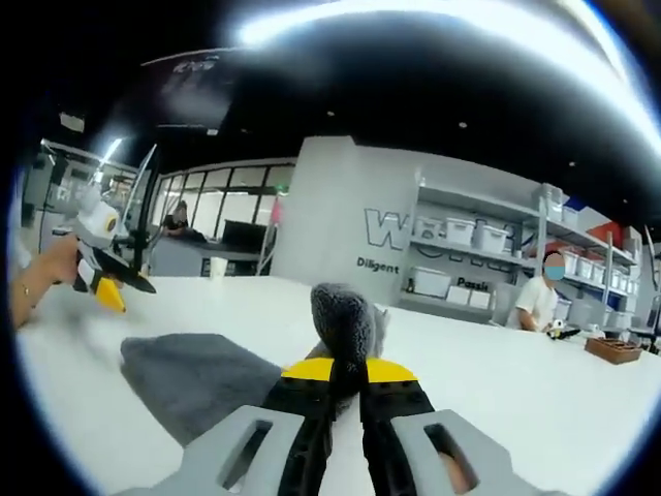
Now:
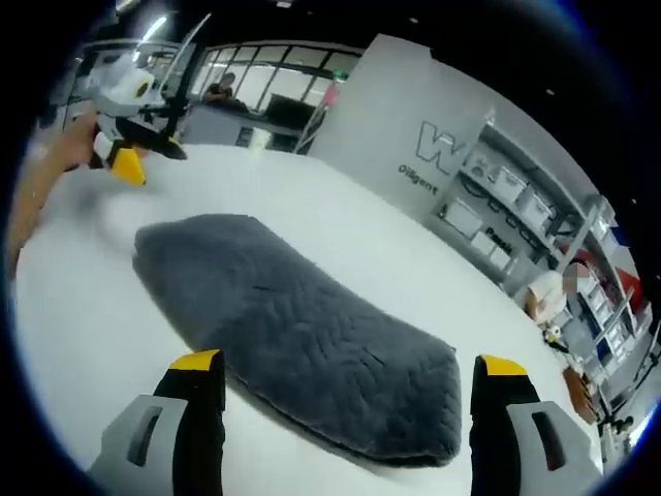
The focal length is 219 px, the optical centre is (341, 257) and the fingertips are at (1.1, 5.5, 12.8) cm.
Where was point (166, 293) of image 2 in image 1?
[150, 394]
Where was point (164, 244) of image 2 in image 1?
[145, 350]
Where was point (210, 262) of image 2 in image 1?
[184, 371]
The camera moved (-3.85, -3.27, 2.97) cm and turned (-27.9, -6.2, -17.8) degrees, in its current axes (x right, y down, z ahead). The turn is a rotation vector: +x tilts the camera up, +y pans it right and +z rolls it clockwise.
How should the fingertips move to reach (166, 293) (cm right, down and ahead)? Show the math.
Match in image 1: (150, 394)
Lens distortion: too large to triangulate
Estimated depth ≈ 14.8 cm
Right of the camera ≈ -15.7 cm
Down from the camera ≈ 3.3 cm
From the fingertips = (right, down, depth) − fingertips = (-15.7, 3.3, 14.8) − (1.1, 5.5, 12.8) = (-16.8, -2.2, 2.0) cm
Would the fingertips close on that exact spot? no
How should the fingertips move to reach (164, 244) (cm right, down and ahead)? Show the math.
Match in image 1: (145, 350)
Lens distortion: too large to triangulate
Estimated depth ≈ 17.4 cm
Right of the camera ≈ -18.6 cm
Down from the camera ≈ -1.4 cm
From the fingertips = (right, down, depth) − fingertips = (-18.6, -1.4, 17.4) − (1.1, 5.5, 12.8) = (-19.7, -6.9, 4.6) cm
Would the fingertips close on that exact spot? no
